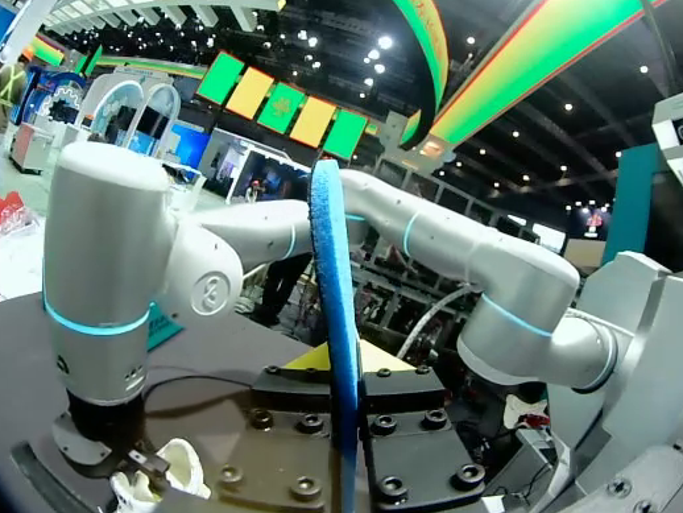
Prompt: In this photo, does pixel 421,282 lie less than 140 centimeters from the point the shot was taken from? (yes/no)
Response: no

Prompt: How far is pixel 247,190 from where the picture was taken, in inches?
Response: 257.6 inches

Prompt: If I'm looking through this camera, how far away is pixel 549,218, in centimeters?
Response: 628.2 centimeters

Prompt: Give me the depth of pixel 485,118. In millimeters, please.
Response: 4786 millimeters

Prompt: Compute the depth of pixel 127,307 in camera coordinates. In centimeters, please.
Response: 14.9 centimeters

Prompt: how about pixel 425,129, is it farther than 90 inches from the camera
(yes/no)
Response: yes

